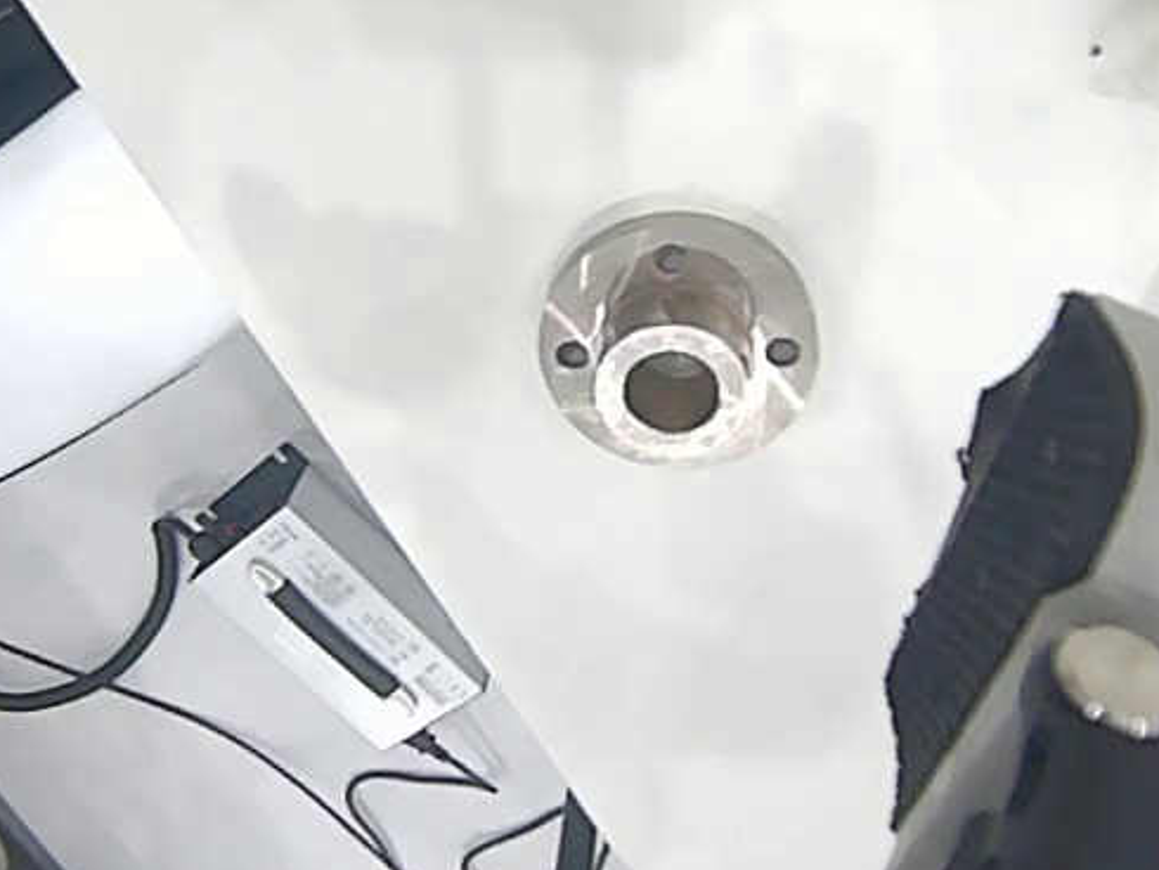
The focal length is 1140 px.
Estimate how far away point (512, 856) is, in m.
1.164
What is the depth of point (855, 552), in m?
0.251
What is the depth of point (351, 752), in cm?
112.1
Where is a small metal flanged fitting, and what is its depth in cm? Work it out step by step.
Pixel: (672, 322)
Edges: (538, 338), (814, 338)
Size in the image = 814 - 538 = 276 px
Physical size: about 5.7 cm
Distance from the camera = focal length * physical size / size in the image = 1140 * 5.7 / 276 = 23.5 cm
